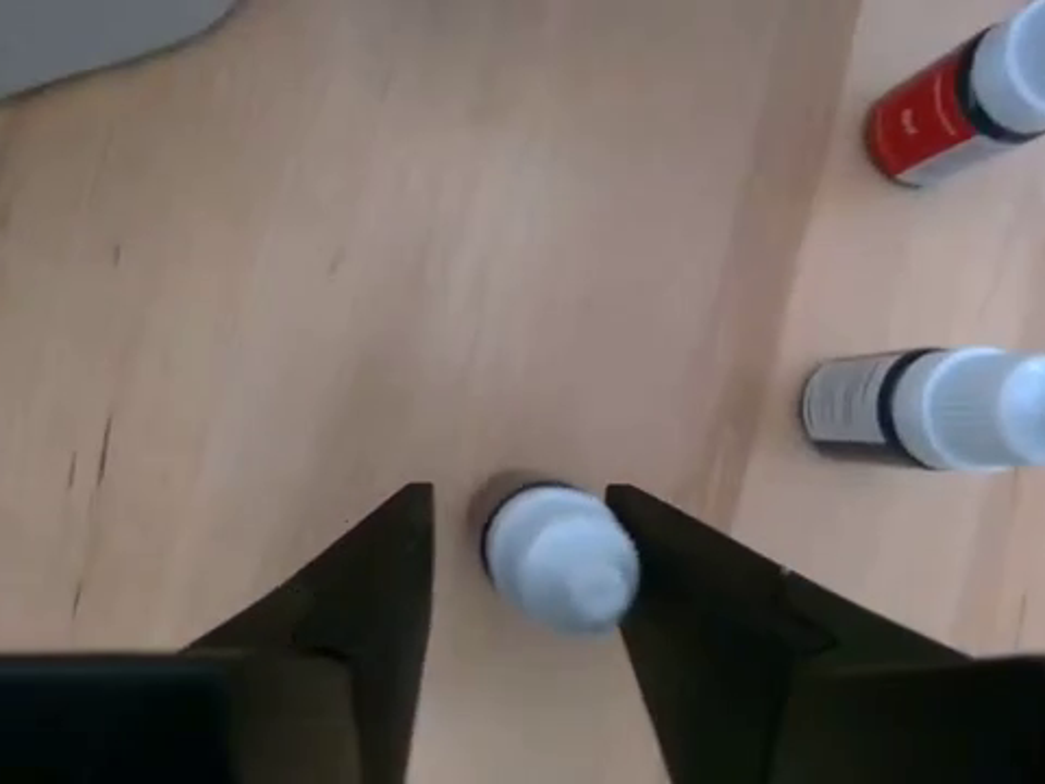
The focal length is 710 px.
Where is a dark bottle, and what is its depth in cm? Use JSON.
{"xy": [558, 556], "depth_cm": 8.1}
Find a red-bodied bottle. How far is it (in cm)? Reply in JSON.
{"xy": [943, 99], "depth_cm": 11.0}
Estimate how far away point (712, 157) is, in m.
0.128
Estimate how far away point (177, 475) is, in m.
0.116
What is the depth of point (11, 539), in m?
0.113
